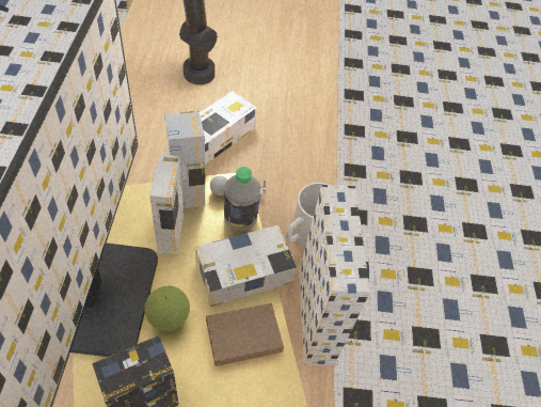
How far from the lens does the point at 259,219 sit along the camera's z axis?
1.13 m

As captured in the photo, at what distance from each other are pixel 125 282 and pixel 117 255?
6.1cm

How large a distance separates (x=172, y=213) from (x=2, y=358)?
0.40 meters

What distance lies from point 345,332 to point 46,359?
0.43 meters

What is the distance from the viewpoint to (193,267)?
41.27 inches

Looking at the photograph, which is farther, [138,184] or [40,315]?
[138,184]

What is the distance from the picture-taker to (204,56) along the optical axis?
1313 mm

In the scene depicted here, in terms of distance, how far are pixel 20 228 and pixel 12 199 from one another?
44mm

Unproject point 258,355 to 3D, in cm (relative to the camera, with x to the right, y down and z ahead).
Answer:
(-2.1, 26.3, 94.4)

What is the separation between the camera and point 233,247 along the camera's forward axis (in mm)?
1013

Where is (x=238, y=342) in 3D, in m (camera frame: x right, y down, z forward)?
(-0.056, 0.240, 0.941)

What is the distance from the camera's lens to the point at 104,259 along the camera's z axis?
3.383 feet

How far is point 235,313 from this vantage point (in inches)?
38.28

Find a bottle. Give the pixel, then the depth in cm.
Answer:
[241, 200], 103.0 cm

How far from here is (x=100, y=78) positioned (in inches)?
32.35

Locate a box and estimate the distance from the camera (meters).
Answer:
[166,203], 0.931 meters

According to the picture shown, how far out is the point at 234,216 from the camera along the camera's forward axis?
1074mm
